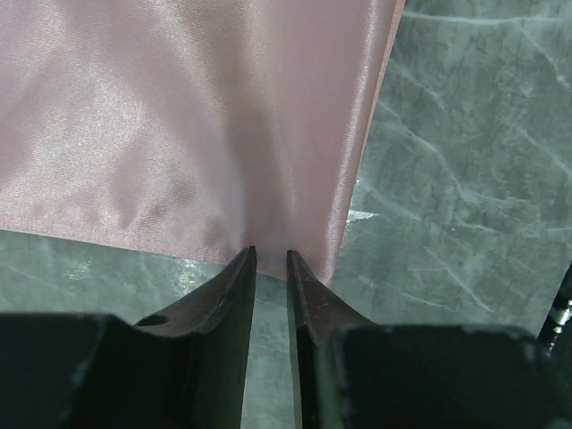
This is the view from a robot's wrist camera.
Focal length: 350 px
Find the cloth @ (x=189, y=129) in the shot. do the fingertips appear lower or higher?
The fingertips are lower in the shot.
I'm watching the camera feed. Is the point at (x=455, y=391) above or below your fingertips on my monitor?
The point at (x=455, y=391) appears below the fingertips in the image.
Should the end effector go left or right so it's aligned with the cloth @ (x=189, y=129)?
Left.
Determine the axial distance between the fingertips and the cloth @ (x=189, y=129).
3.3 cm in the pointing direction.
